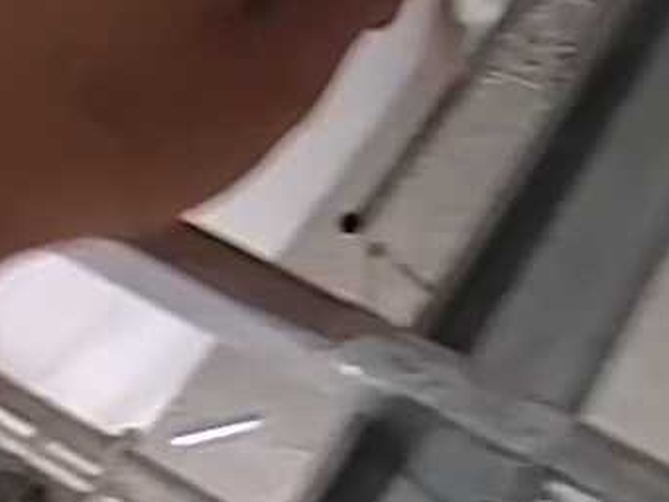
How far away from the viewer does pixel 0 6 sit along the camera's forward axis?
0.777ft

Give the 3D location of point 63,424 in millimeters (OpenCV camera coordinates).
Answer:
(-344, 221, 1651)

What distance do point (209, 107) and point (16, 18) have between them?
3.9 cm

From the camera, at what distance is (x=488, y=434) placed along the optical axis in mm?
262

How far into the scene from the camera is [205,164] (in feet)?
0.79

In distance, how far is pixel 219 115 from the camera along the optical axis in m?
0.23

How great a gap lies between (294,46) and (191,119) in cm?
2.4

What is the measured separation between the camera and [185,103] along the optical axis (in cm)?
23.0

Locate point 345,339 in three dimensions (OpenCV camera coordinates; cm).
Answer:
(0.2, 1.9, 27.5)

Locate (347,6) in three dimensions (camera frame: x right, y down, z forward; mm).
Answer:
(3, -48, 246)

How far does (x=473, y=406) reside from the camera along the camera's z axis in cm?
26.5

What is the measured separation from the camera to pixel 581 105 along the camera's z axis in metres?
0.35

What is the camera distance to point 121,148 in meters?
0.23

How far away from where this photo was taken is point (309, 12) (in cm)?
23.9
